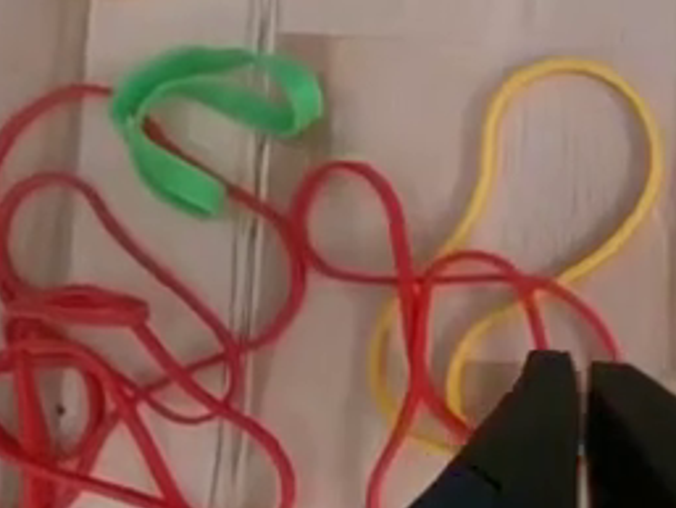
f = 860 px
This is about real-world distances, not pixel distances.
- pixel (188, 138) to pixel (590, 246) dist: 3.5 in
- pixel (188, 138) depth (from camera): 7.5 in
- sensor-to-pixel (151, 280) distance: 7.6 in
